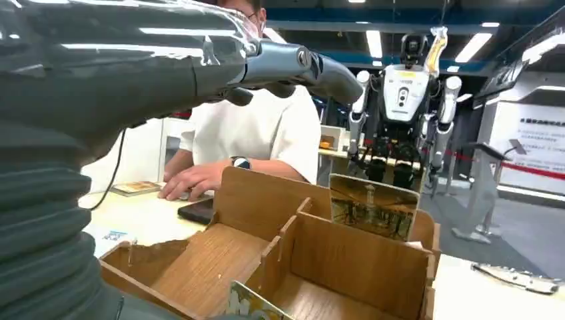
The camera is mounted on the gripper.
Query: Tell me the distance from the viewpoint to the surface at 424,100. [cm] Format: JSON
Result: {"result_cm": 184}
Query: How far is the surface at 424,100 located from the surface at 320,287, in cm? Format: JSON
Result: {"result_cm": 190}
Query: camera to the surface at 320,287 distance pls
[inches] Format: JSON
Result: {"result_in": 9}
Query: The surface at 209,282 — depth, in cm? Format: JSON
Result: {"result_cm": 23}
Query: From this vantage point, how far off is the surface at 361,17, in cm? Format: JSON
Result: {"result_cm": 413}
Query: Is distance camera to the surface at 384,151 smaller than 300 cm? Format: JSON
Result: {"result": true}
